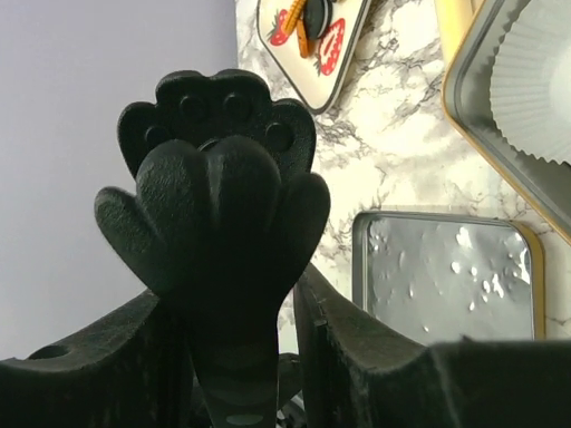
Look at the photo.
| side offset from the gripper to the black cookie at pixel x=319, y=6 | Right: 6.0cm |
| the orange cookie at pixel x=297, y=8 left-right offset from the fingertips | Right: 3.9cm |
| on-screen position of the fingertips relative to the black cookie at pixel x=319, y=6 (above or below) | Below |
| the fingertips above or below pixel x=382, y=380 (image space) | Above |
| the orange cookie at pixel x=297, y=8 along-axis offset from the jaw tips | 37.3cm |
